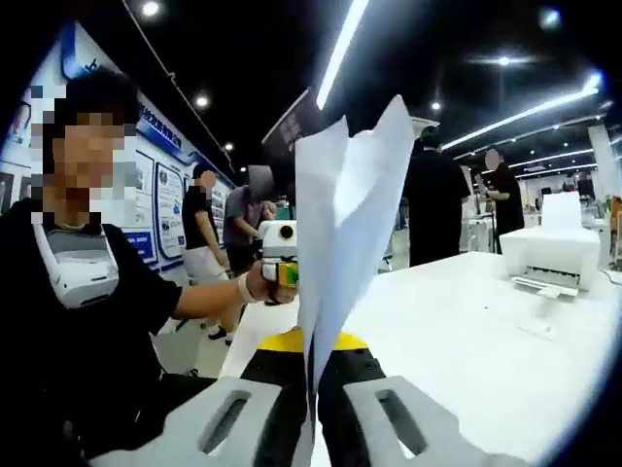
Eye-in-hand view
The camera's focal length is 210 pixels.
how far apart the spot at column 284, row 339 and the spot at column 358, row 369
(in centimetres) 4.0 centimeters
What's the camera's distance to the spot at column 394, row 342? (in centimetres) 32.7 centimeters
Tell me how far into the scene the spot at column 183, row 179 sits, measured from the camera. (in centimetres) 235.6 centimeters
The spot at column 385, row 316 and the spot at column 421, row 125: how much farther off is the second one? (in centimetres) 219.8 centimeters
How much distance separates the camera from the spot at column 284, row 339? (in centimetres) 9.2 centimeters
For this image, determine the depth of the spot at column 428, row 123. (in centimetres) 257.5 centimeters
